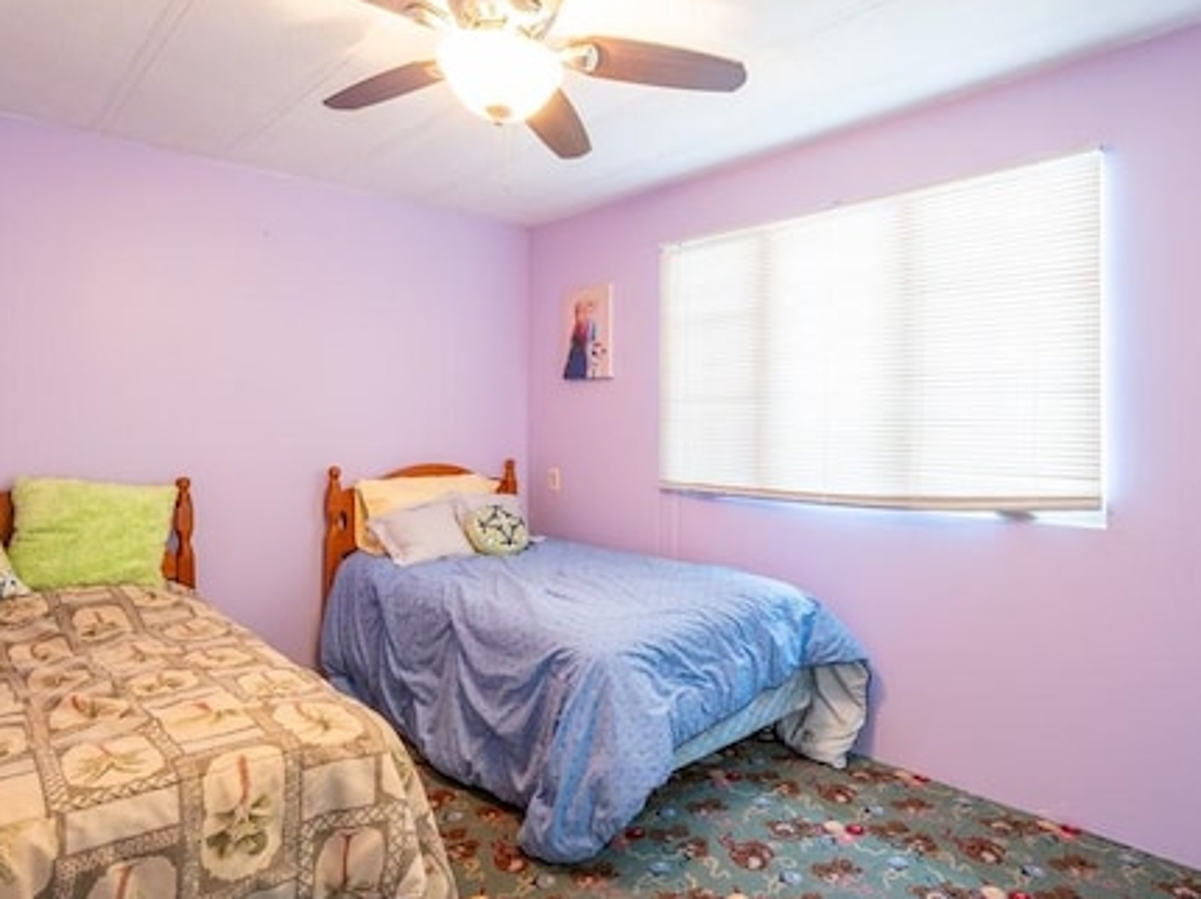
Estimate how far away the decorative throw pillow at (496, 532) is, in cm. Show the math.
Edges: (461, 527), (528, 527)
Physical span ≈ 30.0 cm
Span in pixels = 528 − 461 = 67 px
Focal length ≈ 760 px
Distance from the camera = focal length × physical span ÷ span in pixels = 760 × 30.0 ÷ 67 = 340.3 cm
